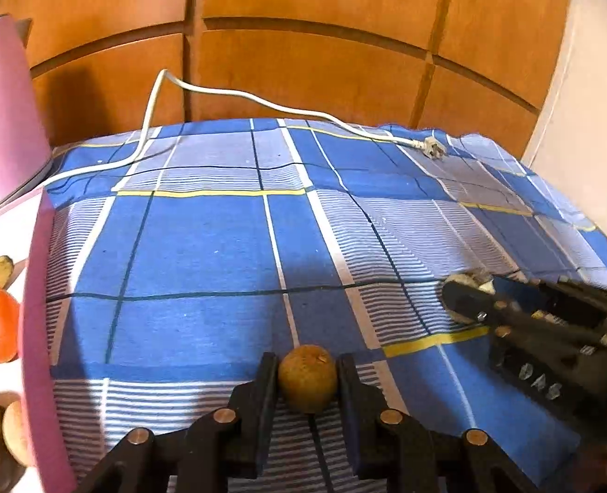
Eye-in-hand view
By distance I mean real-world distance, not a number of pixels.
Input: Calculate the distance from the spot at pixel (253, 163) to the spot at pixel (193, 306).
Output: 18.0 cm
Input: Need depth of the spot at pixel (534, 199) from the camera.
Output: 37.7 cm
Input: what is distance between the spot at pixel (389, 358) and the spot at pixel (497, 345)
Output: 5.9 cm
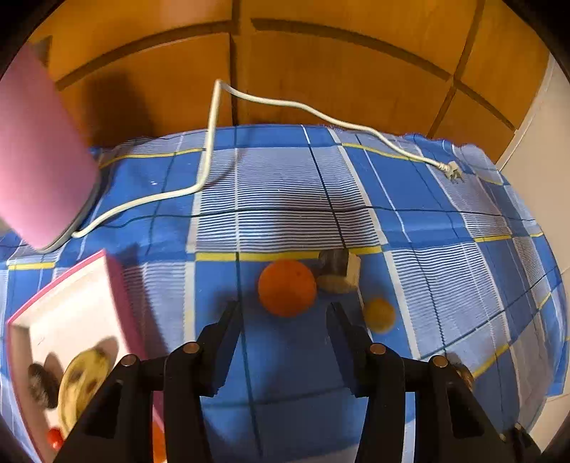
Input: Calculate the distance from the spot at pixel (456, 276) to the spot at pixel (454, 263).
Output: 1.8 cm
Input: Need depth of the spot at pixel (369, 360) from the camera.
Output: 7.0 cm
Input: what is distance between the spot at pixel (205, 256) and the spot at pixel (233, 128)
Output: 20.5 cm
